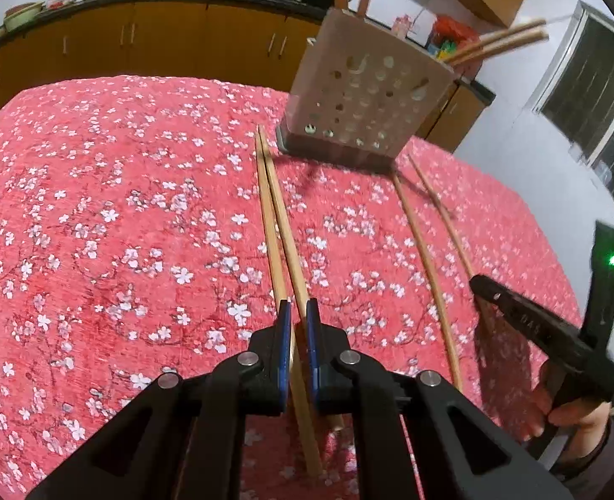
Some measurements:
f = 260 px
- Camera distance of the surface at (220, 77) (cm)?
= 104.0
- Which is closer to the camera if you compare the surface at (334, 45) and the perforated holder seen at (363, 103)?
= surface at (334, 45)
- What is the depth value of the surface at (317, 220) (cm)?
= 19.4
- Estimate how far from the lens the surface at (486, 100) is. I need it in cm.
= 134.5
- Which is farther away in this picture, the surface at (157, 241) or the surface at (173, 139)?
= surface at (173, 139)
- Depth of the surface at (388, 311) from the viewer (cm)?
= 16.9
- What distance is there between the perforated holder seen at (363, 103) and the surface at (388, 311) (cm)?
= 17.3
